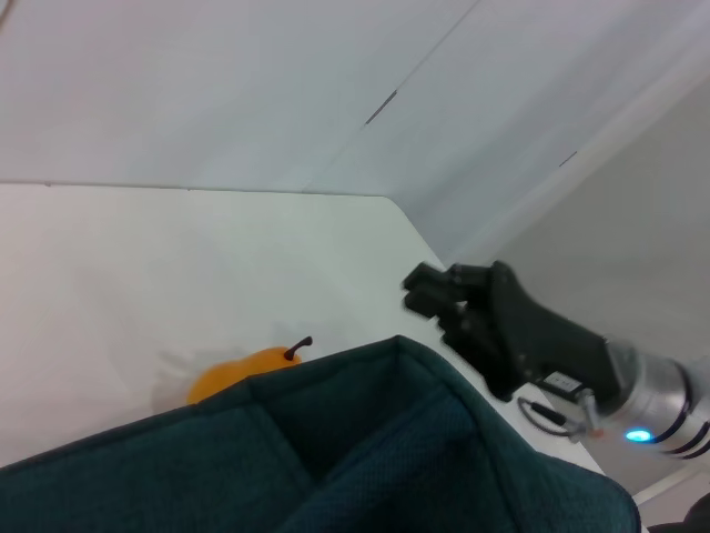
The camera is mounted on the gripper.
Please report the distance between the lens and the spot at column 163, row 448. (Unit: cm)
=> About 38.3 cm from the camera.
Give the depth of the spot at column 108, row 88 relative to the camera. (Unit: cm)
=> Looks like 41.9 cm.
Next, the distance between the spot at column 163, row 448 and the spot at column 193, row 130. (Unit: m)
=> It comes to 0.241 m.
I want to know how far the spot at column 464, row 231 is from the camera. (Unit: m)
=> Maybe 1.284 m.
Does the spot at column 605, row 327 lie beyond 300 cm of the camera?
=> nope
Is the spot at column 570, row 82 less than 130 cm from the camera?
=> yep
